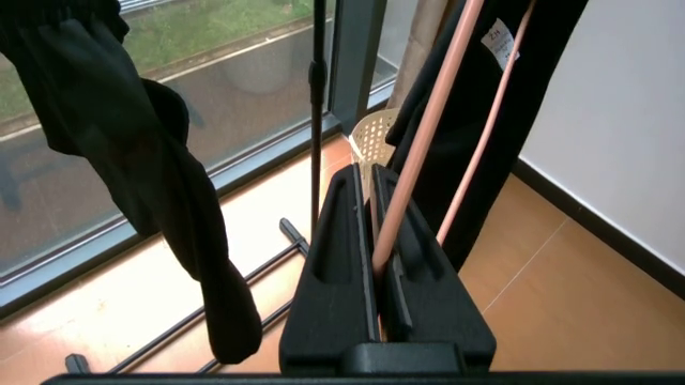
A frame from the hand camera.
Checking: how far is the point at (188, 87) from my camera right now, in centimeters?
108.9 cm
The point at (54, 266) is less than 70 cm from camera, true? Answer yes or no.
no
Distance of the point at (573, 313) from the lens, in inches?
46.1 in
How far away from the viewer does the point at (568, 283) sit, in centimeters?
124.1 cm
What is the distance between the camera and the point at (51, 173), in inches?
38.8 in
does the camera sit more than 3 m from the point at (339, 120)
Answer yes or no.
no
